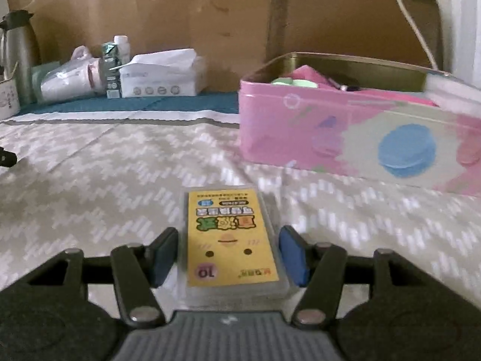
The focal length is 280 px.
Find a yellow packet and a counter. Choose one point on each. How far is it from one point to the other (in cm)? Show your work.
Yellow packet: at (232, 238), depth ~ 13.1 cm
Counter: at (82, 190), depth ~ 20.3 cm
Gap in the image plane ~ 12.2 cm
Depth gap = 20.3 - 13.1 = 7.2 cm
Total distance = sqrt(gap in the image plane**2 + depth gap**2) = sqrt(12.2**2 + 7.2**2) = 14.2 cm
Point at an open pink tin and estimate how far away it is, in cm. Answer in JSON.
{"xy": [384, 148], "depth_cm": 18.3}
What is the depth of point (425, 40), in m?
0.40
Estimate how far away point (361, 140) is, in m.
0.19
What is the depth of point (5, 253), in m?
0.14
